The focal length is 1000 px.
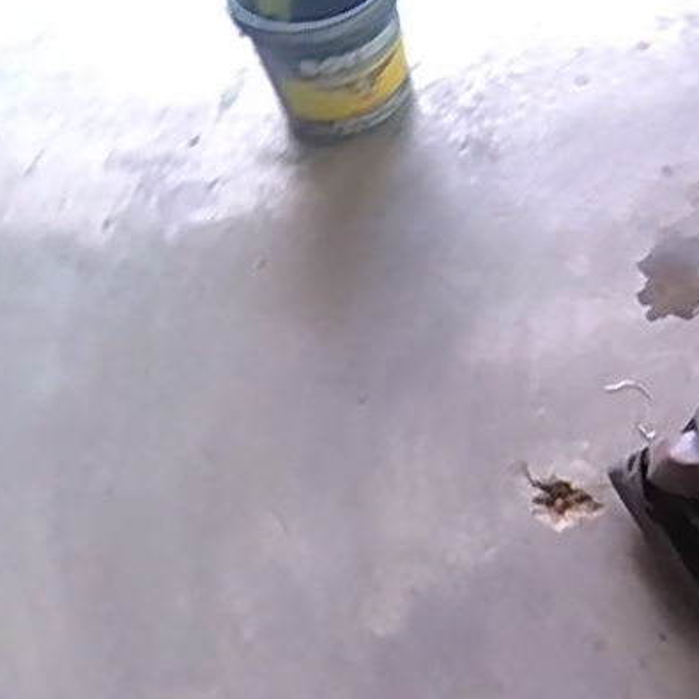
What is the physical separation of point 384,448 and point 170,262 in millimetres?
569

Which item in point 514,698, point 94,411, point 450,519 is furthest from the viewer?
point 94,411

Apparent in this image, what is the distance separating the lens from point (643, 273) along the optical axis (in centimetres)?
167.6

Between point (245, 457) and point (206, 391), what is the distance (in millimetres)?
148

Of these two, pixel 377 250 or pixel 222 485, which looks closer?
pixel 222 485

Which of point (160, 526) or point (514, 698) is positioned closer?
point (514, 698)

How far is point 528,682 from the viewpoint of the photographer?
137.4 centimetres

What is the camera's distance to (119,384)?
1763mm

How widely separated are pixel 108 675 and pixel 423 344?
668 millimetres

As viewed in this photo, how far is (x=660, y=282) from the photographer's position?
1.66 metres

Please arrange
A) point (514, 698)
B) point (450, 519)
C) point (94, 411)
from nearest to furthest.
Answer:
point (514, 698) < point (450, 519) < point (94, 411)

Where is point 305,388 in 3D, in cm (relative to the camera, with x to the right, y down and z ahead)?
(-6.7, 6.1, 167.6)

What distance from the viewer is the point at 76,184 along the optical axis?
6.749ft

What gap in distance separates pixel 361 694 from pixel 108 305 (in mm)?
831

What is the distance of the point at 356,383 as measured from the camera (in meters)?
1.67

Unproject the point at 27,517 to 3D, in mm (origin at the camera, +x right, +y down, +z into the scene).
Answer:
(-488, 256, 1685)

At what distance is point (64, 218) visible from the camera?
6.617 ft

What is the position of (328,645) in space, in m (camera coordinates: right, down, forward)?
(-0.024, 0.413, 1.465)

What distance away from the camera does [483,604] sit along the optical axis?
1.44m

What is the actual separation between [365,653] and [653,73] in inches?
50.72

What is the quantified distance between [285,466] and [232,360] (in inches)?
8.85

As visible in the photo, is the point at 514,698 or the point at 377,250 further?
the point at 377,250

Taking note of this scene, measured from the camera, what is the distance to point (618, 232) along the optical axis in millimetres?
1728
